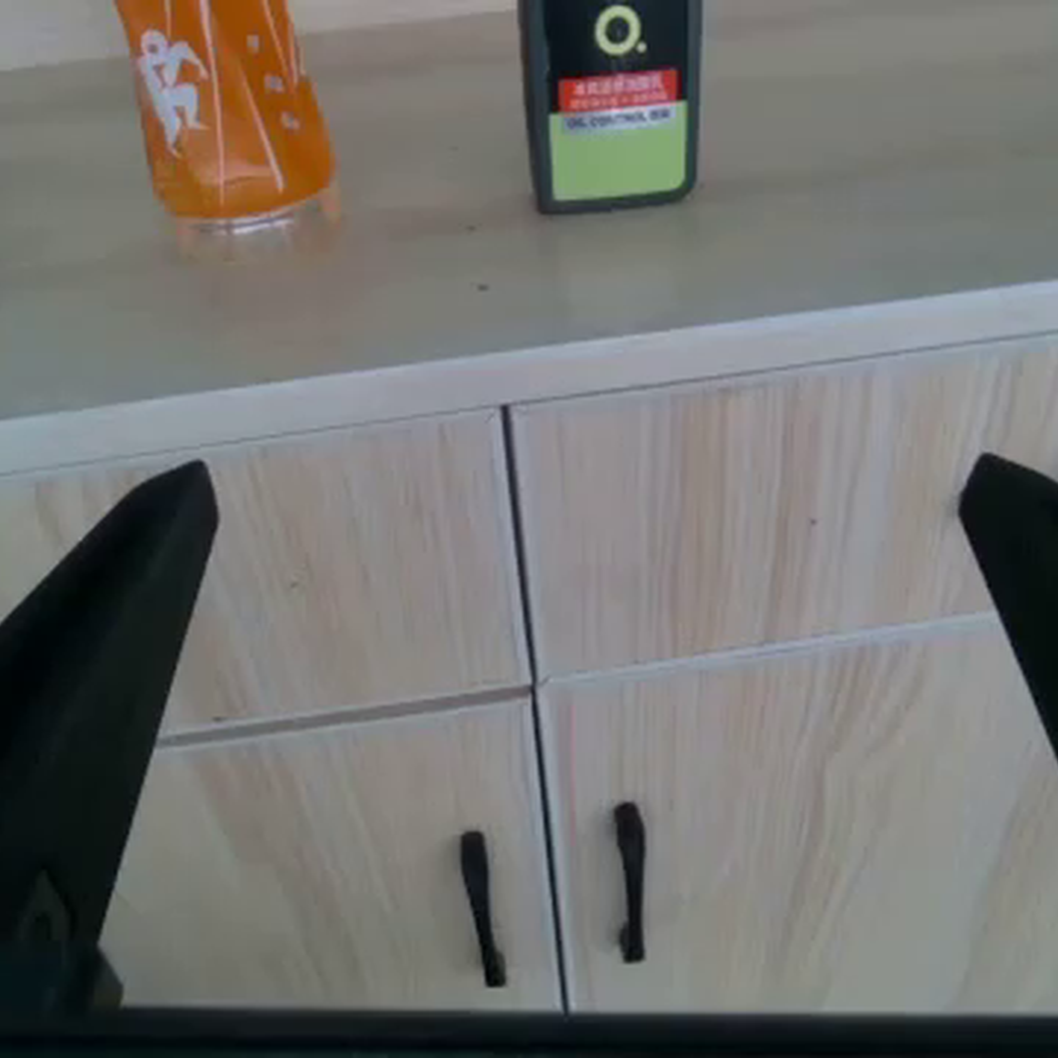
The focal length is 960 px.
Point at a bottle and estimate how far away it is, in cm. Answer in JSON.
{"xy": [609, 48], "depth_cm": 30.1}
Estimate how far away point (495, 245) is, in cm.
32.9
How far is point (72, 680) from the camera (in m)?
0.08
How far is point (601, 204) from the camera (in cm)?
33.5
